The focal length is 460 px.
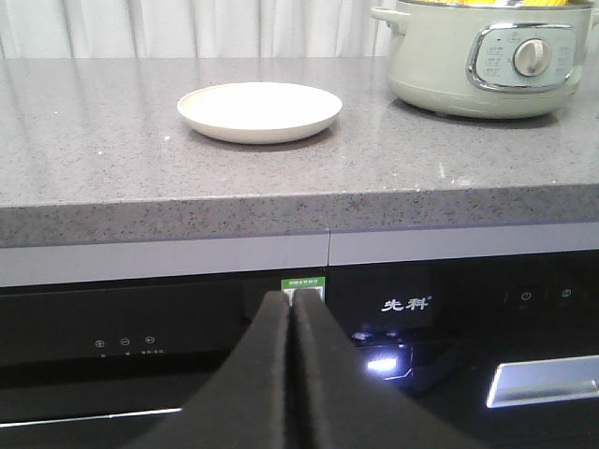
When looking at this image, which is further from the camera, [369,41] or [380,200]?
[369,41]

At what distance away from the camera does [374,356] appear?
520mm

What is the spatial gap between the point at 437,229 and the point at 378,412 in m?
0.399

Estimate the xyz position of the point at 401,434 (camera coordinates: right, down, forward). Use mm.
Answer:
(15, 30, 61)

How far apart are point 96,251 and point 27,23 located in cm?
69.8

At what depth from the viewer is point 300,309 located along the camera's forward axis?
0.105 metres

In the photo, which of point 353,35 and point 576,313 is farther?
point 353,35

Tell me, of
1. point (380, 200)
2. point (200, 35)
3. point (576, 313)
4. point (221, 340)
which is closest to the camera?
point (380, 200)

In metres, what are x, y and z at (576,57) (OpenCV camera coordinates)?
(0.329, -0.170, 0.539)

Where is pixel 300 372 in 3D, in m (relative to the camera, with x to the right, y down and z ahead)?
(0.002, 0.034, 0.095)

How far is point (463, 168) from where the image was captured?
45.2cm

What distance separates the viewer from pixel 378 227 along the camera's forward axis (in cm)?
43.6

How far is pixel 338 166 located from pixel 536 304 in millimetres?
268

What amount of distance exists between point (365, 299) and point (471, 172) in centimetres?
16.3

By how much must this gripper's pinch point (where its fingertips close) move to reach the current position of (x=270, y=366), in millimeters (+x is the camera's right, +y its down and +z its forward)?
(-4, -2, -39)

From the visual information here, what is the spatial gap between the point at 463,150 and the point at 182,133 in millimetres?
311

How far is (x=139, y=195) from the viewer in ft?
1.302

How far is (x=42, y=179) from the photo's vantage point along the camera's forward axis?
0.425 metres

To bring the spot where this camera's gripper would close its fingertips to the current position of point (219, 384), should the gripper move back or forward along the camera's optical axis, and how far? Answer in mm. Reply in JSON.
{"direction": "back", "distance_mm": 44}

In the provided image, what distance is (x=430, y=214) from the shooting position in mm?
426

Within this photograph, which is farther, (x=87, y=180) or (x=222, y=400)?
(x=87, y=180)

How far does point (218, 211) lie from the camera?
0.403 metres

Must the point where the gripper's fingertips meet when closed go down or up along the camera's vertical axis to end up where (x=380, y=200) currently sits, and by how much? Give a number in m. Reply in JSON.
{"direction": "up", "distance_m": 0.034}

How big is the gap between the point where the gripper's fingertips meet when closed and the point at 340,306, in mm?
371

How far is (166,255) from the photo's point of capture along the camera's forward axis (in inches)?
16.80

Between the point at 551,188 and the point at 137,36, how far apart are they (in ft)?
2.637

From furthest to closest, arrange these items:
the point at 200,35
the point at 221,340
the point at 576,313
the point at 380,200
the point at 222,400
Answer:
the point at 200,35, the point at 576,313, the point at 221,340, the point at 380,200, the point at 222,400
